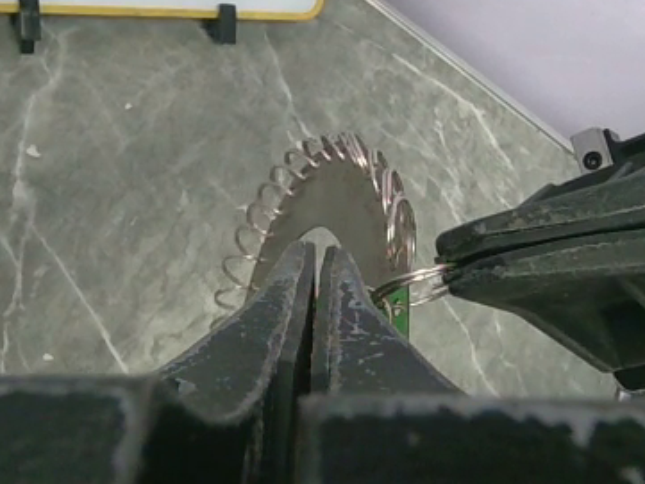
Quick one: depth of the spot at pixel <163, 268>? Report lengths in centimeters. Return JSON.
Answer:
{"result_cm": 46.7}
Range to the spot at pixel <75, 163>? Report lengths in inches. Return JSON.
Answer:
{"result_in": 18.8}
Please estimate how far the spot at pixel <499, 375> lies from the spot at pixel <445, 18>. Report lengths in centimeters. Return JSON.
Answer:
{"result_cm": 37.2}
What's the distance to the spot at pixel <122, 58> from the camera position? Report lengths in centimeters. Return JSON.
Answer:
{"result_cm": 52.8}
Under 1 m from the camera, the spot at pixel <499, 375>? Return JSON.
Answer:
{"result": true}
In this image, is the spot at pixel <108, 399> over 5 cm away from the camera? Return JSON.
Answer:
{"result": false}
